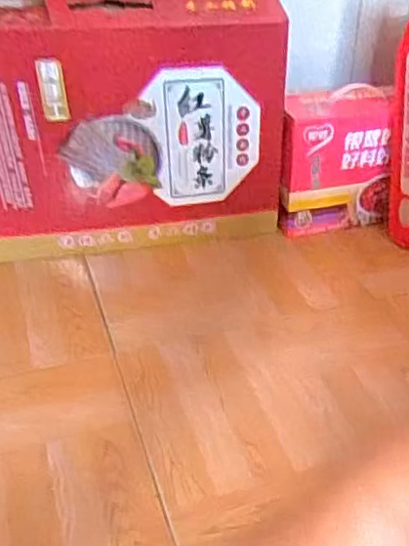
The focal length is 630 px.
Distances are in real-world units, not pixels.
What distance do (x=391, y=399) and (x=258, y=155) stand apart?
0.440 meters

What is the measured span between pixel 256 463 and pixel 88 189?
1.612 feet

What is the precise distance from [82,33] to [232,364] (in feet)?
1.488

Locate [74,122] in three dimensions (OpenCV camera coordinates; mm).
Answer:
(-171, -197, 925)

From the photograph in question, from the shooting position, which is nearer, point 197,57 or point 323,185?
point 197,57

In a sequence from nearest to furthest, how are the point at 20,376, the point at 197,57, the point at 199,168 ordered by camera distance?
1. the point at 20,376
2. the point at 197,57
3. the point at 199,168

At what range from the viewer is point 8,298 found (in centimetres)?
95.9

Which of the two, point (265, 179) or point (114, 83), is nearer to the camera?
point (114, 83)

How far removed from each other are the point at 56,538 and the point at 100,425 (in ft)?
0.500

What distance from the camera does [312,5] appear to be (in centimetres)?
129.7

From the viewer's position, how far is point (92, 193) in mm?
978

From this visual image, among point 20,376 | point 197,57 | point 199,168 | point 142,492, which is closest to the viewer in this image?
point 142,492

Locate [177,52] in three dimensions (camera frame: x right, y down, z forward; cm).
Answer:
(-3.1, -28.4, 89.3)

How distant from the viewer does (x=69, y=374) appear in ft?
2.679

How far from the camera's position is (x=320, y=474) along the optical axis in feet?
2.175

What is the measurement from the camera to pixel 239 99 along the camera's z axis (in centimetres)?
94.7

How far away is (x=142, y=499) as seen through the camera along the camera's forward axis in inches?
25.64

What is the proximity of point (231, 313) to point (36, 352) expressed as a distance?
0.885 ft

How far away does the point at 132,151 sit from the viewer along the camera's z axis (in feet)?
3.150

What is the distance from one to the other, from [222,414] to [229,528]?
16.0 centimetres

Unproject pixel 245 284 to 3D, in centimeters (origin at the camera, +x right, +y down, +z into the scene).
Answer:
(6.4, 2.0, 96.5)

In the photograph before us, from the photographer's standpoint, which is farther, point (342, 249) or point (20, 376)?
point (342, 249)

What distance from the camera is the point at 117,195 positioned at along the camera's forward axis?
984 mm
